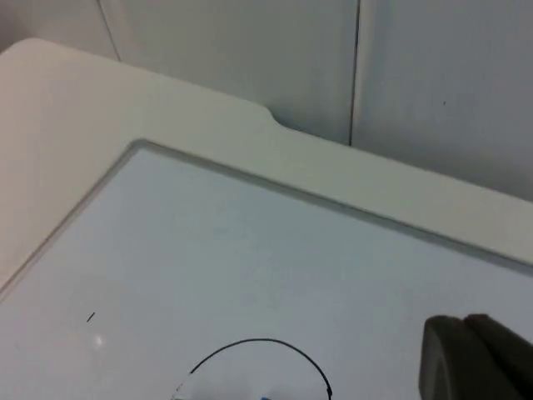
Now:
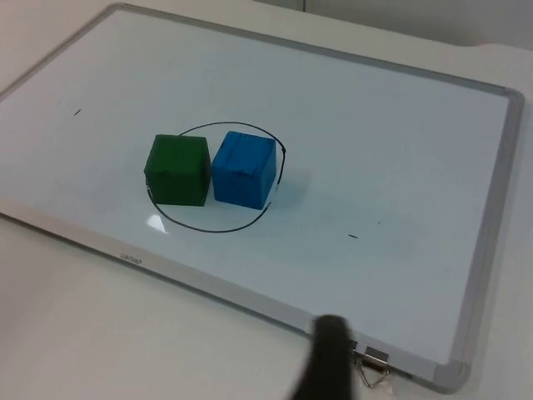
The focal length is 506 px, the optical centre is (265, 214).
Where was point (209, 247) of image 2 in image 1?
out of view
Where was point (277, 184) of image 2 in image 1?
out of view
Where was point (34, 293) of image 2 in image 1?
out of view
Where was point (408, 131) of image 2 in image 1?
hidden
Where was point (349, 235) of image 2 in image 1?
out of view
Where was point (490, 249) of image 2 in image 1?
out of view
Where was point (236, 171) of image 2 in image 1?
out of view
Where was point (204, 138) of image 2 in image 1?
out of view
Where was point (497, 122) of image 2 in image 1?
out of view
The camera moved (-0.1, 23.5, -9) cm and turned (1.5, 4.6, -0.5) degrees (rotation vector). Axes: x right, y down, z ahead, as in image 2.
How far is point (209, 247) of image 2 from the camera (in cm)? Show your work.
In image 1: out of view, so can't triangulate
Estimated depth ≈ 47.1 cm
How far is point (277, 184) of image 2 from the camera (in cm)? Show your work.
In image 1: out of view, so can't triangulate
Estimated depth ≈ 51.9 cm
